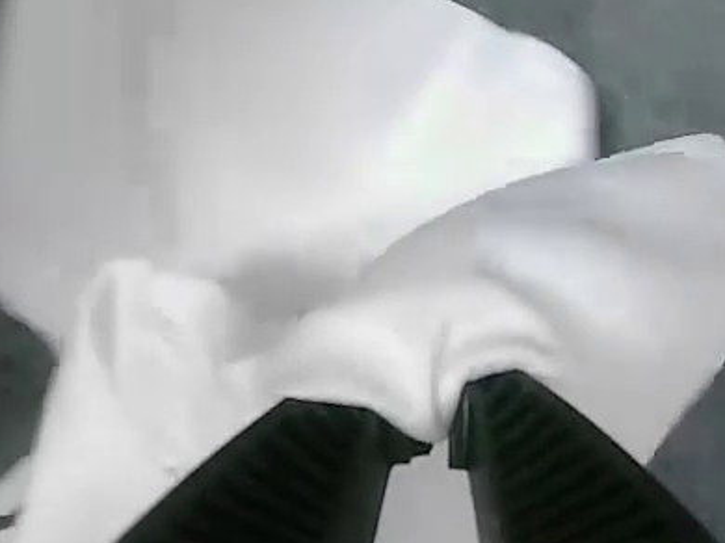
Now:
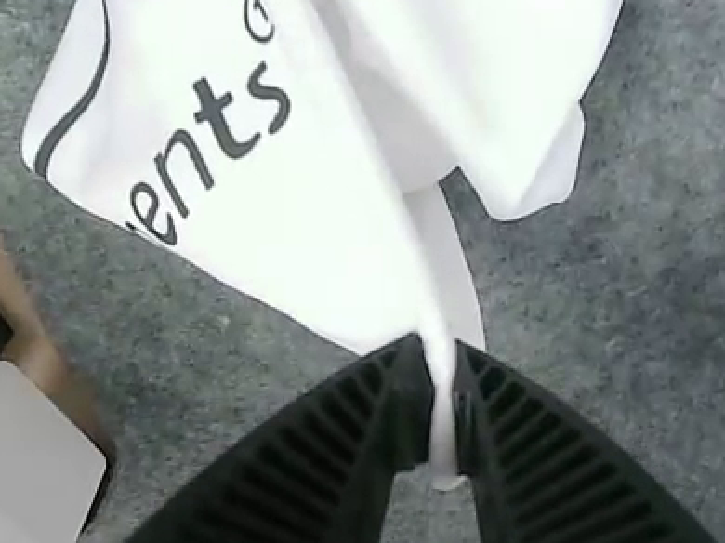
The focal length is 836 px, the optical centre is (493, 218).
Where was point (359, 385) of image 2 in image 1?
on the gripper
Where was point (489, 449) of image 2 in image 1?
on the gripper
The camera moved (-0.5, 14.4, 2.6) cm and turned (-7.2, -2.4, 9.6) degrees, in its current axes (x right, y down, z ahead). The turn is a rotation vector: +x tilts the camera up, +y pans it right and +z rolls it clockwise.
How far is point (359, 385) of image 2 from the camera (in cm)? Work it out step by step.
In image 1: it moves with the camera, so can't triangulate
Estimated depth ≈ 11.7 cm
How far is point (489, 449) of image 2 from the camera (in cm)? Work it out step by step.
In image 1: it moves with the camera, so can't triangulate
Estimated depth ≈ 10.7 cm
